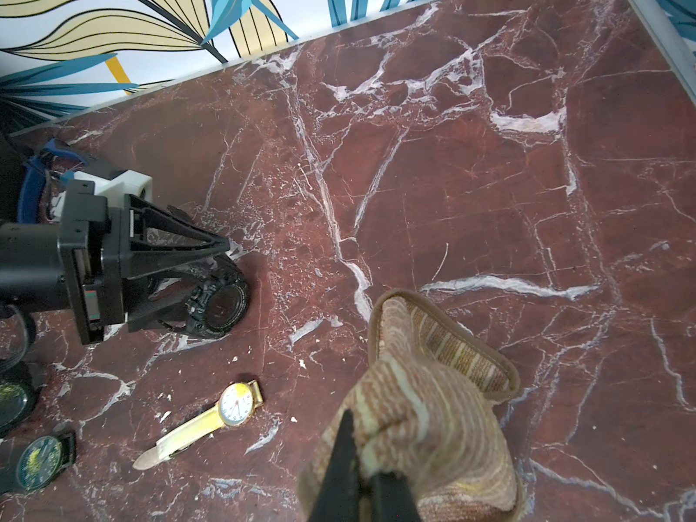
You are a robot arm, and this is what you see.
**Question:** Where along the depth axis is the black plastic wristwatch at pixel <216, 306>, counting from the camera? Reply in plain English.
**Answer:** The estimated depth of the black plastic wristwatch at pixel <216, 306> from the camera is 10.1 inches.

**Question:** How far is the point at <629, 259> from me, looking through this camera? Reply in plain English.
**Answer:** In this image, the depth of the point at <629, 259> is roughly 8.4 inches.

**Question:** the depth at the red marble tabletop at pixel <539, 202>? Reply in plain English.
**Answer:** From the lens, the red marble tabletop at pixel <539, 202> is about 9.6 inches away.

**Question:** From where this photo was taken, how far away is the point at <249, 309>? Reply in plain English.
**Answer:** The distance from the camera to the point at <249, 309> is 11.2 inches.

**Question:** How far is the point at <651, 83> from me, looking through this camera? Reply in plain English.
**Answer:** The estimated depth of the point at <651, 83> from the camera is 9.8 inches.

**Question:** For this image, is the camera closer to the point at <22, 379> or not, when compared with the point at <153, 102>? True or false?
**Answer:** True.

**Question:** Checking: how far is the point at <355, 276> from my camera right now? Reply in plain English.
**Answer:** Along the camera's viewing axis, the point at <355, 276> is 10.5 inches out.

